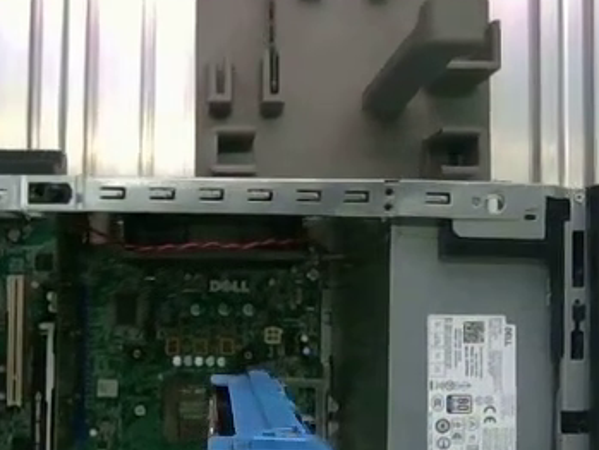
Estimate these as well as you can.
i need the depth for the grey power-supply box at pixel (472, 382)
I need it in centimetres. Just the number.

32.9

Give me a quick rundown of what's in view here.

It's a look into an opened Dell computer case, with a green circuit board on the left and a grey metal power-supply box carrying a white label on the right. A slotted metal rail crosses the frame above them, with a twisted red wire just below it and a grey moulded piece beyond it. A bright blue part sticks up from the bottom edge, in front of the board.

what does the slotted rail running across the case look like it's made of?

Bare sheet metal, likely steel

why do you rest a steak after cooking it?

Resting lets the juices settle back into the meat so less runs out when you cut it.

